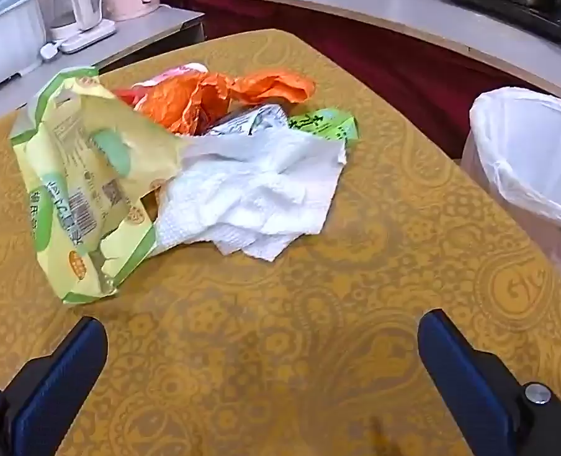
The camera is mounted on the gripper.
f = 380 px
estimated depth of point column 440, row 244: 300 millimeters.
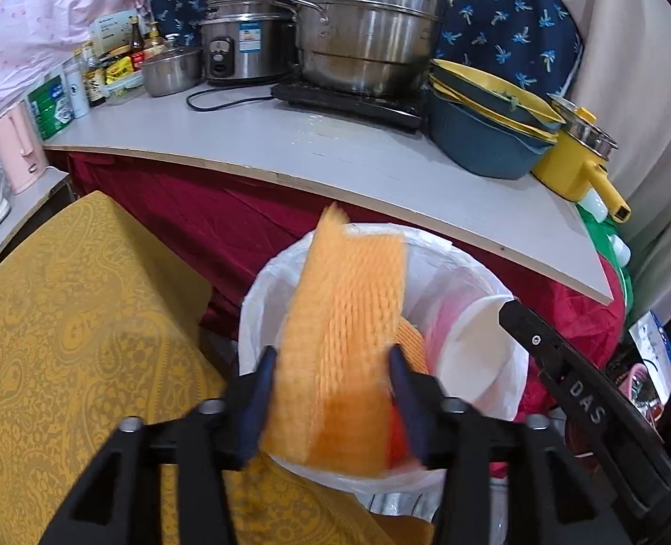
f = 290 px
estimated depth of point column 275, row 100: 506 millimeters.
